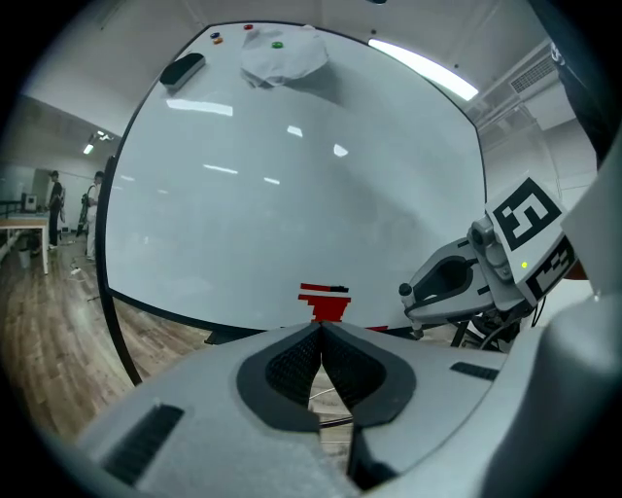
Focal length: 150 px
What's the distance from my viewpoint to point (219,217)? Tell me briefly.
Measured from the camera, point (219,217) is 8.8 in away.
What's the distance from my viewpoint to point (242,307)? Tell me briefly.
Measured from the camera, point (242,307) is 9.6 in away.
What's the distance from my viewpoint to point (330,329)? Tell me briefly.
Measured from the camera, point (330,329) is 3.8 in away.
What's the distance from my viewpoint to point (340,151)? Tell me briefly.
Measured from the camera, point (340,151) is 9.8 in away.
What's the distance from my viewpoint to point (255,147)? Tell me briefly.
Measured from the camera, point (255,147) is 8.7 in away.
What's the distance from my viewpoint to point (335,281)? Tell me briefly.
Measured from the camera, point (335,281) is 10.8 in away.
